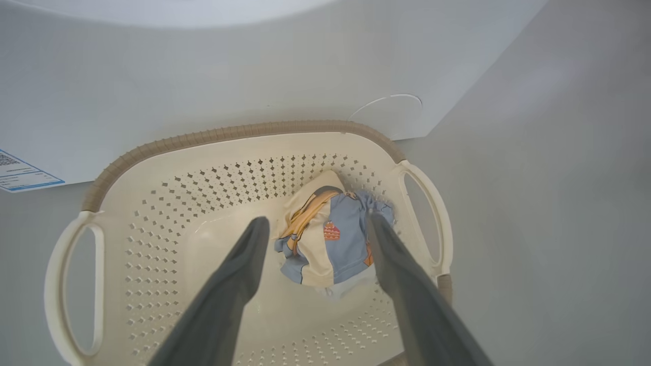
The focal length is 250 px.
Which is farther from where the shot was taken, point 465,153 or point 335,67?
point 465,153

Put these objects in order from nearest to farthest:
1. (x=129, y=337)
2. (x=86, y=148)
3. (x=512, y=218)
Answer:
(x=129, y=337), (x=86, y=148), (x=512, y=218)

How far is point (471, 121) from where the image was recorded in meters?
0.45

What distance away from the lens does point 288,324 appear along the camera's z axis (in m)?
0.30

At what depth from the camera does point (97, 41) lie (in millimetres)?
164

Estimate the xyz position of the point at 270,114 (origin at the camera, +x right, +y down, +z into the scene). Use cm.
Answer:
(-5.8, -6.9, 27.4)

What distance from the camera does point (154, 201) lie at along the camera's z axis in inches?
9.61

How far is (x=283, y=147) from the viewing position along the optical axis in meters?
0.28

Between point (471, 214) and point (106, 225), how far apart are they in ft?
1.44

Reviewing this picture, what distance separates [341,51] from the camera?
8.53 inches

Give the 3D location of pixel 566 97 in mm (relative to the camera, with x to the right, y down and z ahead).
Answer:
(517, -168, 503)

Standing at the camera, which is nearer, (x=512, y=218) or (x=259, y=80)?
(x=259, y=80)

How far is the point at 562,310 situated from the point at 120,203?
54.2cm

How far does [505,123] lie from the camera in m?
0.46

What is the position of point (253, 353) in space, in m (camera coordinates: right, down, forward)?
(-0.080, 0.202, 0.281)

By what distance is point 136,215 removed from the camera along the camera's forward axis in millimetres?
227

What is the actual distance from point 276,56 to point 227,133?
0.09 m

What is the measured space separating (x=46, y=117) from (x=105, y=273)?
15.4 cm

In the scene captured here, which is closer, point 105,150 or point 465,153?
point 105,150

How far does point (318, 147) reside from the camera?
29.0cm

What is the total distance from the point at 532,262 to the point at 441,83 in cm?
29.4

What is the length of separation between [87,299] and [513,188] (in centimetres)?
62.4

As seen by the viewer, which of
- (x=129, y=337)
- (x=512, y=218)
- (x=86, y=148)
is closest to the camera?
(x=129, y=337)
